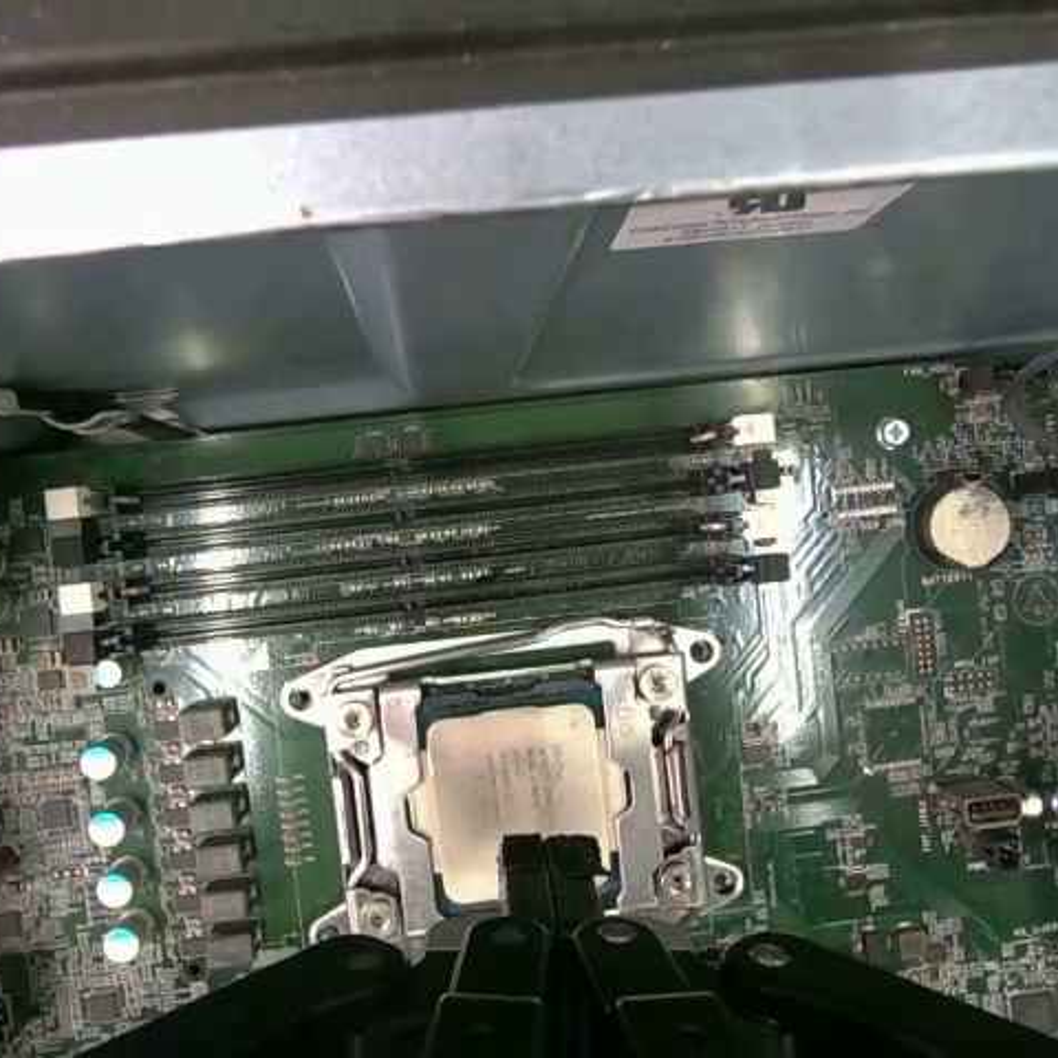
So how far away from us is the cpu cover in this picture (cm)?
The camera is 19.8 centimeters from the cpu cover.

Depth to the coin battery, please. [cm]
About 20.4 centimeters.

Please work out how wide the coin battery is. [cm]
Roughly 2.3 centimeters.

